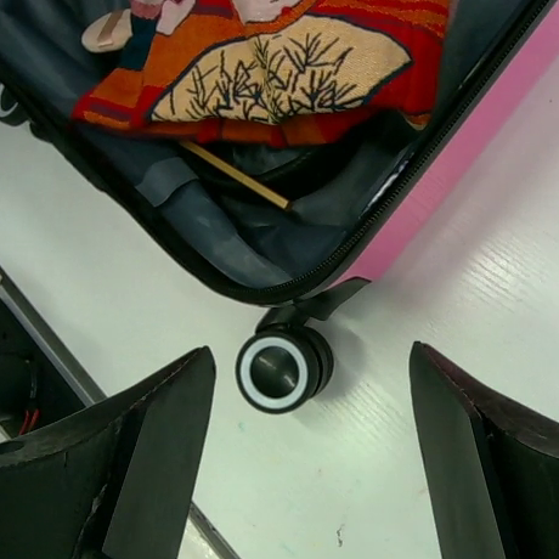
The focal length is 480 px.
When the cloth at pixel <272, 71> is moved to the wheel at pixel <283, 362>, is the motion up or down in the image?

Down.

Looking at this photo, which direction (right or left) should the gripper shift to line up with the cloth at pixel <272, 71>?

Left.

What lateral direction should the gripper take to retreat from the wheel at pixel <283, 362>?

Right.

